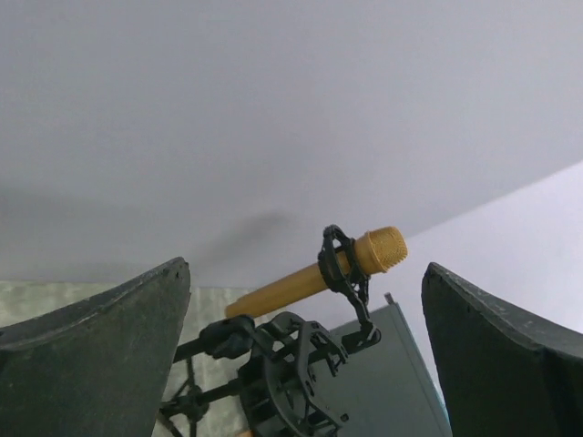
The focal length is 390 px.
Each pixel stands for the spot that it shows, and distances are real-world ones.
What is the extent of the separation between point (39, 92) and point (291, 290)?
0.305m

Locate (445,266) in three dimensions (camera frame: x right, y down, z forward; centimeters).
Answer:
(35.5, 11.0, 87.6)

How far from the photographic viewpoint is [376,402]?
2.027 feet

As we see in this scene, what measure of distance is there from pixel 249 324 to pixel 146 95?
0.174m

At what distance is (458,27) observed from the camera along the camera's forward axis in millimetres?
318

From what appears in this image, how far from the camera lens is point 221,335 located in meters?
0.281

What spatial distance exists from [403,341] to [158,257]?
408mm

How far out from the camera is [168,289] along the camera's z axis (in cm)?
13.0

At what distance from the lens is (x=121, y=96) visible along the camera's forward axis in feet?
0.880

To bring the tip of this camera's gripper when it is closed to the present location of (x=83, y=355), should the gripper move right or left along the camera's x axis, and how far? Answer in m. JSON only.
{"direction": "left", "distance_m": 0.049}

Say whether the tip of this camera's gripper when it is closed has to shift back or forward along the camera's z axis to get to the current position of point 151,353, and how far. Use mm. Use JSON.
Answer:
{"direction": "back", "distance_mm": 32}

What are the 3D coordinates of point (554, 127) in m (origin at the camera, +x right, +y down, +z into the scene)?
(0.419, -0.145, 0.592)

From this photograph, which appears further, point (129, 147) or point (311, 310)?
point (311, 310)

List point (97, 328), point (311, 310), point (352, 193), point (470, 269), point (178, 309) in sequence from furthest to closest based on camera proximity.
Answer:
point (311, 310) → point (470, 269) → point (352, 193) → point (178, 309) → point (97, 328)

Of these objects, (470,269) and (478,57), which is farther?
(470,269)

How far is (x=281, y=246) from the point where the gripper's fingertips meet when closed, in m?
0.520

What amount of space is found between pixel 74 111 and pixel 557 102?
0.575 metres

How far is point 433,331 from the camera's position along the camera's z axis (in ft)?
0.420

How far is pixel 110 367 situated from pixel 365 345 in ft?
1.129

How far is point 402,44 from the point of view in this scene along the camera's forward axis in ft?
1.032

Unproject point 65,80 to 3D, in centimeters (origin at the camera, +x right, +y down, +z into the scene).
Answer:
(-13.4, -8.2, 24.3)

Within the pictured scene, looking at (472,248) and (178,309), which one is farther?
(472,248)

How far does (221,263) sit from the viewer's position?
2.109 ft

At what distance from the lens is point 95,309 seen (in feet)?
0.316

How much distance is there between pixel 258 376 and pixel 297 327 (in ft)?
0.186

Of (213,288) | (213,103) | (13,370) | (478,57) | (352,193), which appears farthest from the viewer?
(213,288)

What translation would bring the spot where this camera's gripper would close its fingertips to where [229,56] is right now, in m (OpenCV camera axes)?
(-0.047, -0.126, 0.116)
